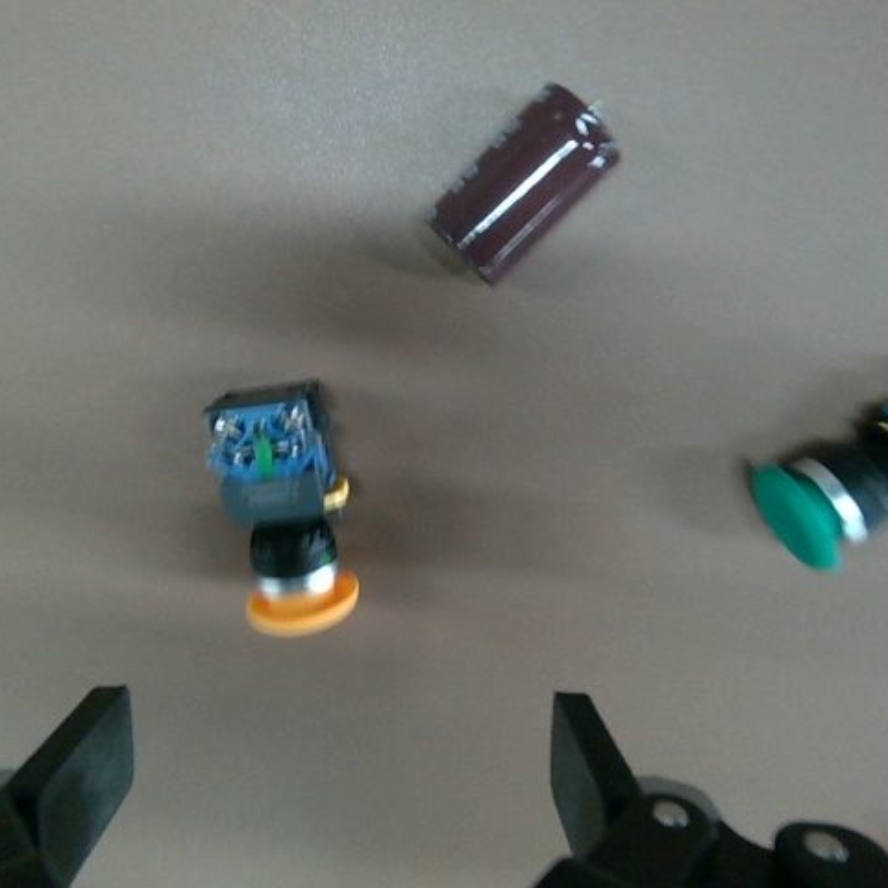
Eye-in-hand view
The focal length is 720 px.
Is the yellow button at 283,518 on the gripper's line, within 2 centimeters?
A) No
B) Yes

A

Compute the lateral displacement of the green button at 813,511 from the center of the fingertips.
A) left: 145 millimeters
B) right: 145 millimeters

B

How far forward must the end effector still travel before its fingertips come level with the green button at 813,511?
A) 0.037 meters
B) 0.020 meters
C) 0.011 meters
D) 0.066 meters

D

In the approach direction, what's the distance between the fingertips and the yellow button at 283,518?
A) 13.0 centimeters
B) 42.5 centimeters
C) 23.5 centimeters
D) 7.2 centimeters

D

